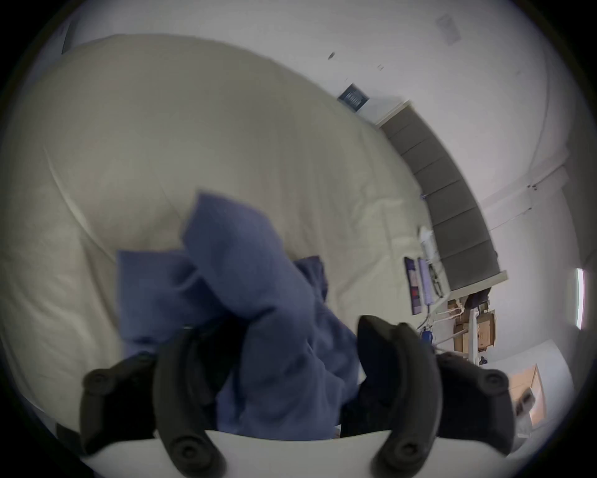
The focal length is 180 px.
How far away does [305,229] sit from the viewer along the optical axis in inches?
9.49

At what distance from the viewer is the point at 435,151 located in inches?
27.19

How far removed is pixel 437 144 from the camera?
679 millimetres

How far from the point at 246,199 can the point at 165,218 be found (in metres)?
0.092

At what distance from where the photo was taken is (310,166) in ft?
0.983

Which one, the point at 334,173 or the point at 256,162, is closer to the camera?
the point at 256,162

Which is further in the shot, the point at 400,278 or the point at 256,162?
the point at 400,278

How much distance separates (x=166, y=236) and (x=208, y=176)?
0.081m

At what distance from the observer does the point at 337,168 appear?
1.194ft

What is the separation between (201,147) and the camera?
0.573 ft

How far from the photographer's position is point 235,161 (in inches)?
7.91

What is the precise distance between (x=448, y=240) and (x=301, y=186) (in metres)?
0.805

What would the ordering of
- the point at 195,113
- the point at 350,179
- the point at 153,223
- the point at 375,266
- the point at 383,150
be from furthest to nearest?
the point at 383,150 > the point at 350,179 > the point at 375,266 > the point at 195,113 > the point at 153,223

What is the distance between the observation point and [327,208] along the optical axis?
0.290m

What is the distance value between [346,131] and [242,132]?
43.4 centimetres

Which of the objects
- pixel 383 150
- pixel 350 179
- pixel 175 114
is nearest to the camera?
pixel 175 114

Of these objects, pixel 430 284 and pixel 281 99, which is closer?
pixel 281 99

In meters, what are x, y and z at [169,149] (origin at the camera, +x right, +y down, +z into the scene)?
(-0.145, -0.102, 0.147)

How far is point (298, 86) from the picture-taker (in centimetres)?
45.9

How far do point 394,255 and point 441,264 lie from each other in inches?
19.87

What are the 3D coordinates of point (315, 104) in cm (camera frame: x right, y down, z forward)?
(5.3, -43.2, 45.8)

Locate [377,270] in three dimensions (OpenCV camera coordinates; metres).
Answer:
(0.159, 0.062, 0.334)

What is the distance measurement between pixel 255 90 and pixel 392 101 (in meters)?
1.120
